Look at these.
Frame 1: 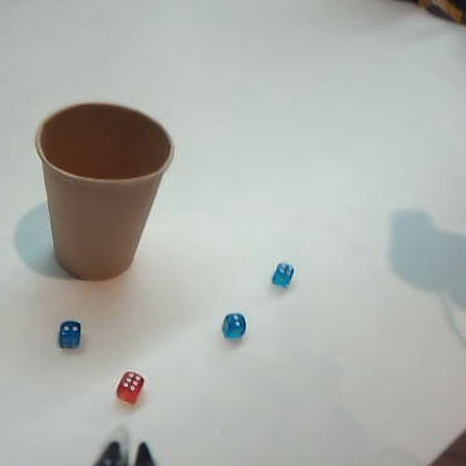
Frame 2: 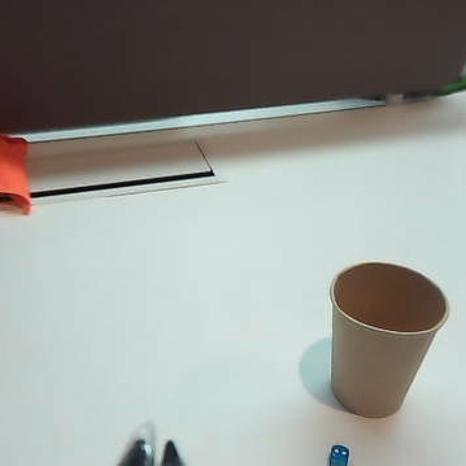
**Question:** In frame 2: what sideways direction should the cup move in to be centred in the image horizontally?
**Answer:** left

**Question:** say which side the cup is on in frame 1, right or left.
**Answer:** left

